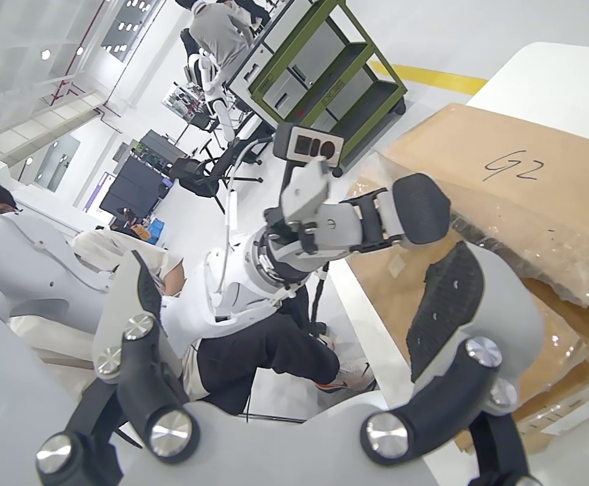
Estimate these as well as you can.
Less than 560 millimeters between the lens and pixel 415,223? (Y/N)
Y
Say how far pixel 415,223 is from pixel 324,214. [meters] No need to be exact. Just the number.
0.07
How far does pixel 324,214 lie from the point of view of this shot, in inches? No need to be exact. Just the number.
9
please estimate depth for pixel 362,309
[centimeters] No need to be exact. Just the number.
54
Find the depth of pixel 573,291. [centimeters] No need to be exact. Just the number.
17
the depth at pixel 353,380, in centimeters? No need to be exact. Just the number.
107
